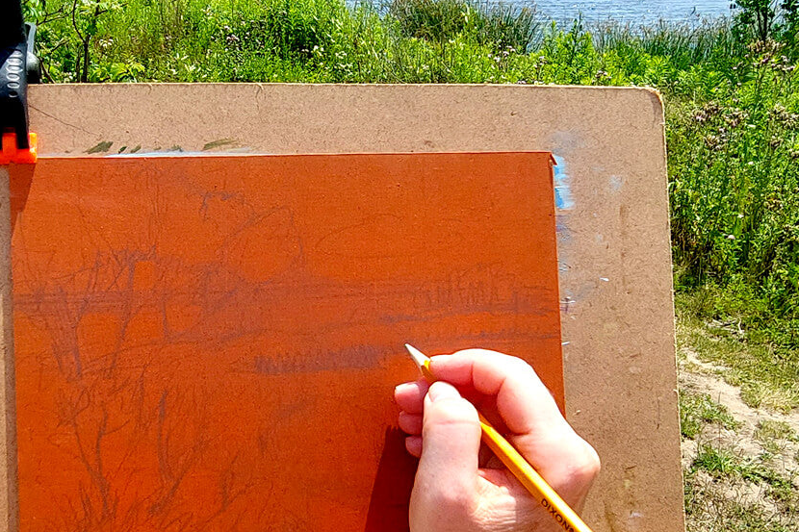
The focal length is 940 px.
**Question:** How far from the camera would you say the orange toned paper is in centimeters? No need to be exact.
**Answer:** 46 centimeters

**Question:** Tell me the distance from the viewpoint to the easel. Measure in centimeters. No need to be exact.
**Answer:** 47 centimeters

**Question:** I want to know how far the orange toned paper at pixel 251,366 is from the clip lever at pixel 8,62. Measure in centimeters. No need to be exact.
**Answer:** 18 centimeters

